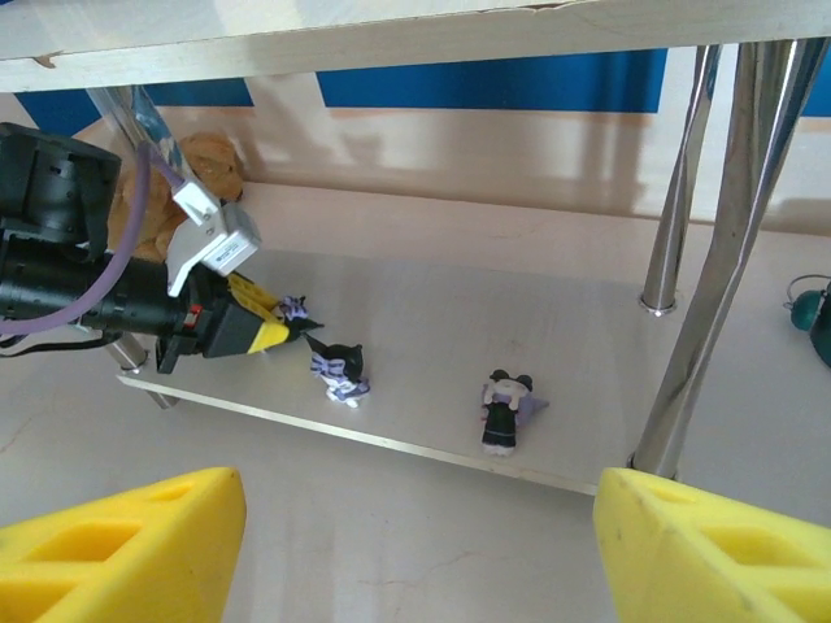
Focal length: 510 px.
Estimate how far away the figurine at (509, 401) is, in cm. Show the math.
Real size ≈ 5.6 cm
Edge pixels: (481, 439), (528, 377)
Size in pixels = √((528 - 481)² + (439 - 377)²) = 78 px
Distance from the camera = focal length × real size / size in pixels = 510 × 5.6 / 78 = 36.6 cm
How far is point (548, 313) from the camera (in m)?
0.446
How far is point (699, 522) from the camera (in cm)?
7.0
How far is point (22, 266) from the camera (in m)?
0.308
